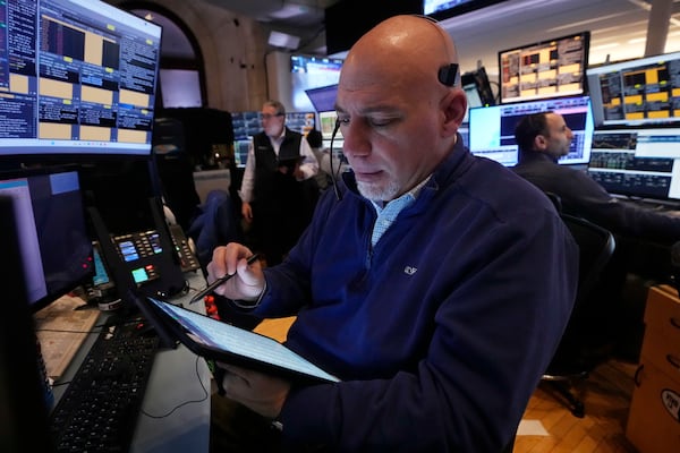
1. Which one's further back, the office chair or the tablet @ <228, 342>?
As for the office chair and the tablet @ <228, 342>, the farther away is the office chair.
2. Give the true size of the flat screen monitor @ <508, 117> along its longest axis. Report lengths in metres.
The physical length of the flat screen monitor @ <508, 117> comes to roughly 0.483 m.
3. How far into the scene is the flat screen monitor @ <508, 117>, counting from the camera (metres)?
Looking through the camera, the flat screen monitor @ <508, 117> is about 1.699 m away.
